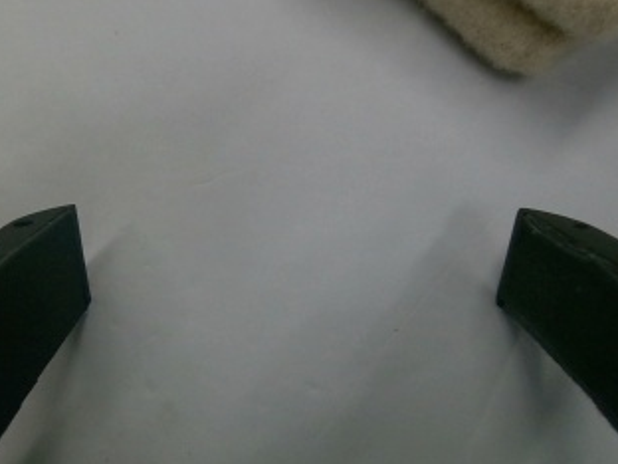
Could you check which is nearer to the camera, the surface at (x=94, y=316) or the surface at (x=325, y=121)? The surface at (x=94, y=316)
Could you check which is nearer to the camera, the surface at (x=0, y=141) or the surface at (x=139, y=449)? The surface at (x=139, y=449)
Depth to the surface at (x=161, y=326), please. 92 millimeters
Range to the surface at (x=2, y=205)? 99 millimeters
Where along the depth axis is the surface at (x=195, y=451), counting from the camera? 82 millimeters
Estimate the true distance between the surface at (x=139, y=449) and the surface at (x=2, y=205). 68 millimeters
